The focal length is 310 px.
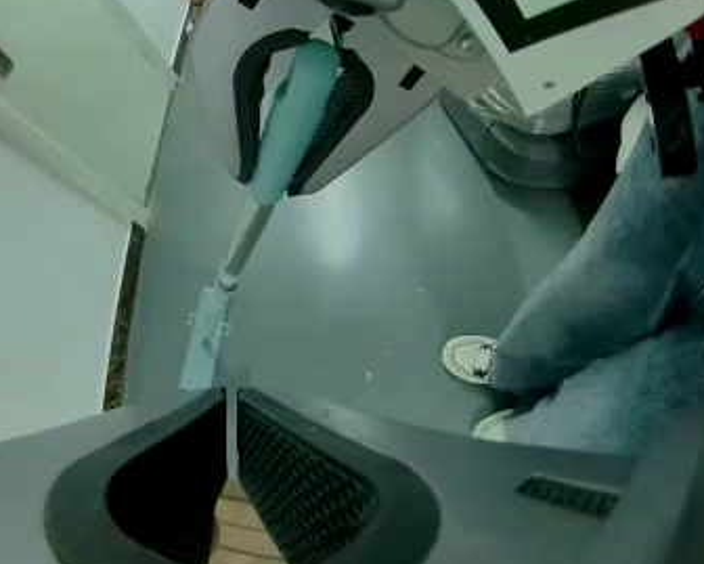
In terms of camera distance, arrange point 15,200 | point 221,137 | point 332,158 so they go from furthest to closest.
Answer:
point 15,200 → point 332,158 → point 221,137

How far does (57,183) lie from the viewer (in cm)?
80.8

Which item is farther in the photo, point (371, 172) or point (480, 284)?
point (371, 172)

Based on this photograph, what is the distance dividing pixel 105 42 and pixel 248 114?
6.166ft

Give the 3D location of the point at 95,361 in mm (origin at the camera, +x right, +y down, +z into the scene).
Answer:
(-968, 359, 967)

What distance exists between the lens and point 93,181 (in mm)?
980

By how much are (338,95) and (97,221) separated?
54.28 inches

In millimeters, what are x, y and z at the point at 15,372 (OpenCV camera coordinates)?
(-1001, 343, 619)

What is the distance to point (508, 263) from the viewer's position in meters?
1.090

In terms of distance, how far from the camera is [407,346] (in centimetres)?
105.3

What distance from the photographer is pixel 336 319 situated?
1100 mm

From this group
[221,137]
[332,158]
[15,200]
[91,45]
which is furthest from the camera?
[91,45]

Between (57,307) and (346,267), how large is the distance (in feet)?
3.516

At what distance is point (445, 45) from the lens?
100mm

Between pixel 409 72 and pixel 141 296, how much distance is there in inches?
58.23

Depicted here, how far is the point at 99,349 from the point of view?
0.997 meters

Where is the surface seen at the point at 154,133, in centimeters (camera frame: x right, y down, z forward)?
(-110.3, -87.2, 145.4)

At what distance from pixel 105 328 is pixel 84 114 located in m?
0.994

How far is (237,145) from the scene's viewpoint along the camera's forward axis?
0.456 ft

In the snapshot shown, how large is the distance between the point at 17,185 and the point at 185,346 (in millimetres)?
895

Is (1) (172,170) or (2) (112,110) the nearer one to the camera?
(2) (112,110)

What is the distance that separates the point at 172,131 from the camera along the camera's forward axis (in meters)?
1.538

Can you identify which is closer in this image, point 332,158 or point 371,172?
point 332,158
